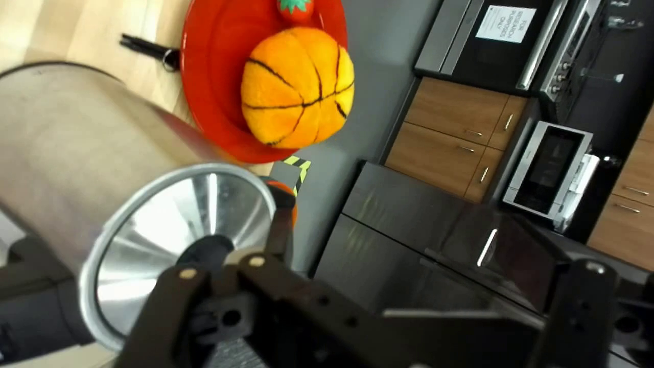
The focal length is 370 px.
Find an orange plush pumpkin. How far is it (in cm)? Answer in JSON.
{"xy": [299, 87], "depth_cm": 39.8}
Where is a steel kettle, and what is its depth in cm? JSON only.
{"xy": [67, 128], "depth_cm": 21.5}
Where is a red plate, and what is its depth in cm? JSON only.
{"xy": [209, 76], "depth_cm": 40.9}
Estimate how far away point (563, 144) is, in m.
2.62
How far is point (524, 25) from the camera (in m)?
2.68
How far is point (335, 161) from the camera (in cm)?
259.6
